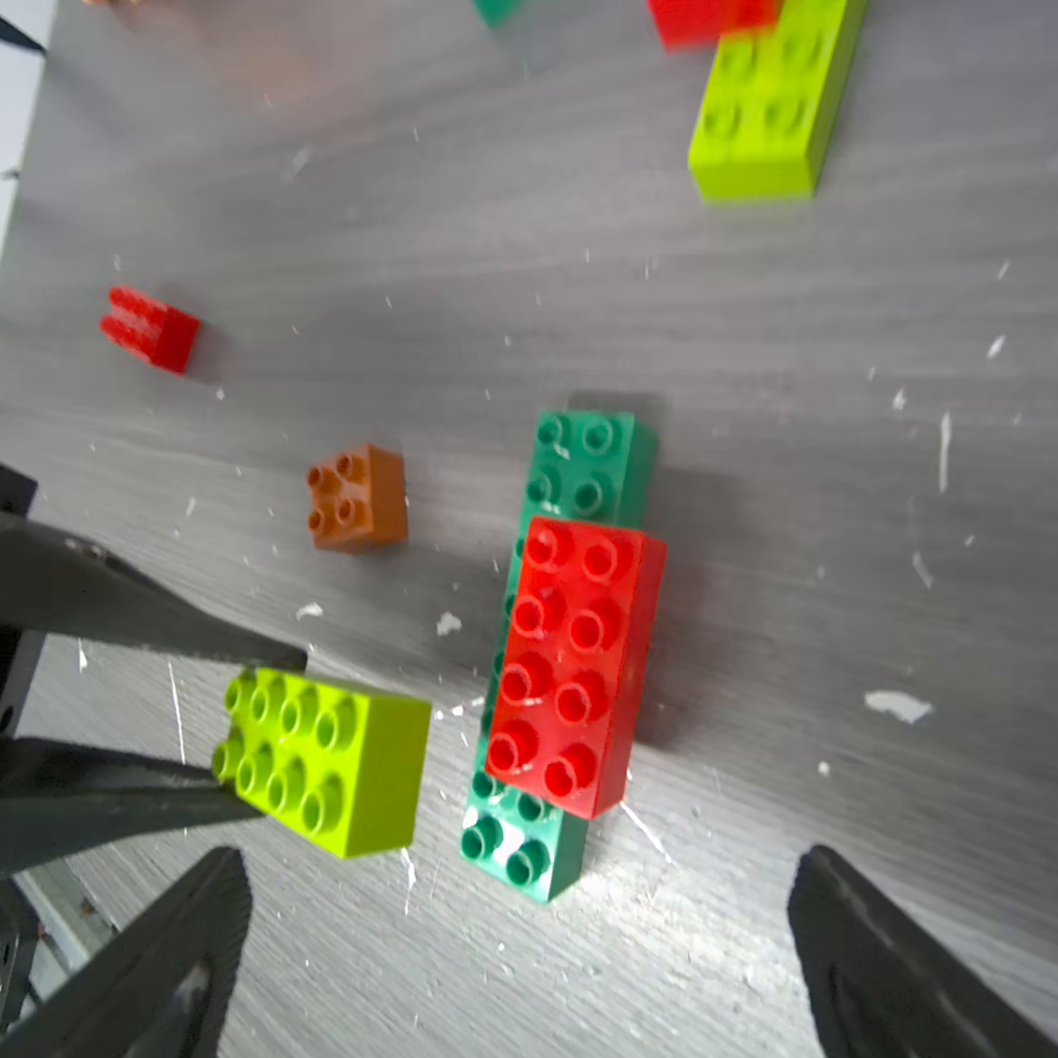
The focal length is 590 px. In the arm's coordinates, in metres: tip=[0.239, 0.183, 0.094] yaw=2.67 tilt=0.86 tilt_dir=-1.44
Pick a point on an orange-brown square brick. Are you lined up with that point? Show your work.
Orange-brown square brick: pixel (358, 517)
Spot straight below the gripper: (698, 793)
Error right in the image ≈ -0.112 m
Error up in the image ≈ 0.081 m
Image right, in the arm's axes = (cos(yaw), sin(yaw)) = (cos(2.67), sin(2.67)) = (-0.891, 0.454)
Image up, in the arm's axes = (-sin(yaw), cos(yaw)) = (-0.454, -0.891)
Move = error right × image right + error up × image up = -0.112 × (-0.891, 0.454) + 0.081 × (-0.454, -0.891) = (0.063, -0.123) m
Target = tip + move = (0.239, 0.183) + (0.063, -0.123) = (0.302, 0.060) m
Length of the move = √(0.063² + (-0.123)²) = 0.138 m
Lined up (within 0.02 m)? 0.138 ≥ 0.02, so no
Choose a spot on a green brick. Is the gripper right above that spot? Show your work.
Green brick: pixel (782, 72)
Spot straight below the gripper: (698, 793)
Error right in the image ≈ 0.041 m
Error up in the image ≈ 0.171 m
Image right, in the arm's axes = (cos(yaw), sin(yaw)) = (cos(2.67), sin(2.67)) = (-0.891, 0.454)
Image up, in the arm's axes = (-sin(yaw), cos(yaw)) = (-0.454, -0.891)
Move = error right × image right + error up × image up = 0.041 × (-0.891, 0.454) + 0.171 × (-0.454, -0.891) = (-0.114, -0.134) m
Target = tip + move = (0.239, 0.183) + (-0.114, -0.134) = (0.125, 0.049) m
Length of the move = √((-0.114)² + (-0.134)²) = 0.176 m
Lined up (within 0.02 m)? 0.176 ≥ 0.02, so no
